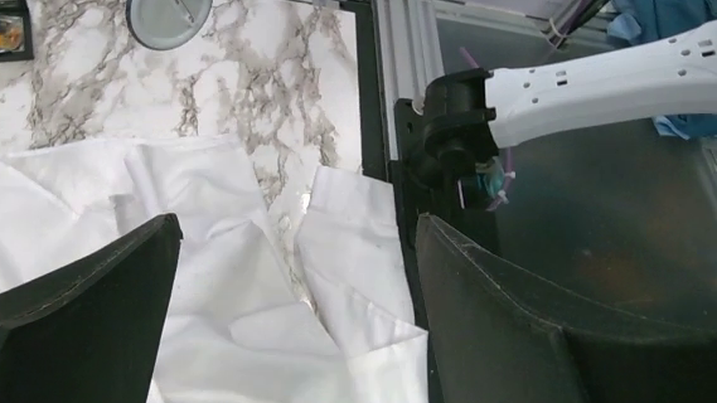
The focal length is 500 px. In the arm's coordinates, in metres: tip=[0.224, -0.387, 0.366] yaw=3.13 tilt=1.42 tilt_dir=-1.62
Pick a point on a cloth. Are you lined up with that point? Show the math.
Cloth: at (261, 379)
Going straight down, the gripper lands at: (235, 357)
Offset right in the image ≈ 0.021 m
Offset up in the image ≈ -0.012 m
Image right, in the arm's axes = (cos(yaw), sin(yaw)) = (cos(3.13), sin(3.13)) = (-1.000, 0.012)
Image up, in the arm's axes = (-sin(yaw), cos(yaw)) = (-0.012, -1.000)
Move = offset right × image right + offset up × image up = 0.021 × (-1.000, 0.012) + (-0.012) × (-0.012, -1.000) = (-0.021, 0.012) m
Goal = tip + move = (0.224, -0.387) + (-0.021, 0.012) = (0.203, -0.375) m
Length of the move = √((-0.021)² + 0.012²) = 0.024 m
Lined up (within 0.02 m)? 0.024 ≥ 0.02, so no
